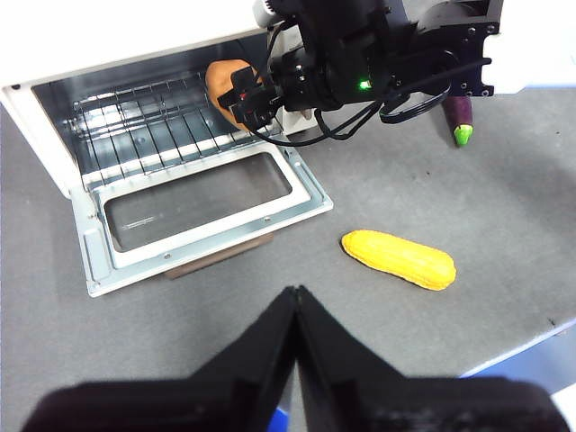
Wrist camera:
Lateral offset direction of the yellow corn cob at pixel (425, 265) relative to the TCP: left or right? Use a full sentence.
Measured against the claw, the yellow corn cob at pixel (425, 265) lies right.

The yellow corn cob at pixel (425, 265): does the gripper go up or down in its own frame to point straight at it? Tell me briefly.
It's down in the gripper's frame.

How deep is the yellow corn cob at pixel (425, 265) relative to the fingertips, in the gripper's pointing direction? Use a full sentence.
To be level with the yellow corn cob at pixel (425, 265), the gripper must still advance 12 in.

